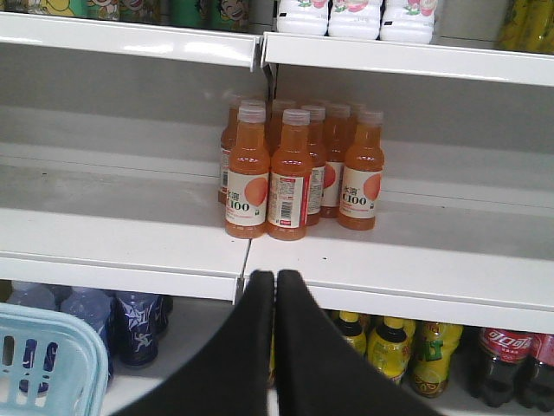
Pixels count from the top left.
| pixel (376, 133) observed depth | 0.69 m. |
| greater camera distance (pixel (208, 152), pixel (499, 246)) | Pixel (208, 152). |
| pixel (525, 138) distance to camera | 0.82 m. |
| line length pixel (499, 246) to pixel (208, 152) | 0.56 m. |
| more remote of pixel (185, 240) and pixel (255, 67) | Pixel (185, 240). |
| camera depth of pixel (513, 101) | 0.80 m. |
